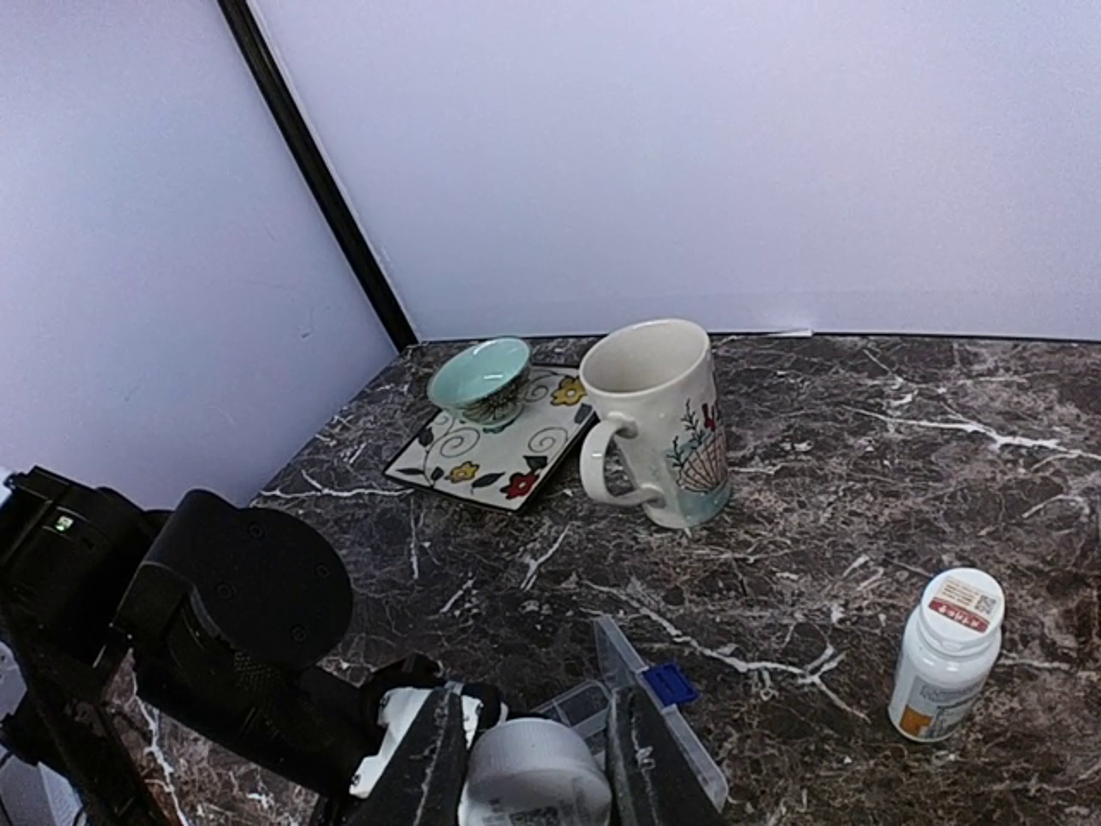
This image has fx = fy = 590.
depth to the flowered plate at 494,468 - 58.0cm.
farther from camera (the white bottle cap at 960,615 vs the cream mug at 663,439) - The cream mug.
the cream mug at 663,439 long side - 15.3cm.
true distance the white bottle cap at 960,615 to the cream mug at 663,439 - 22.0cm.
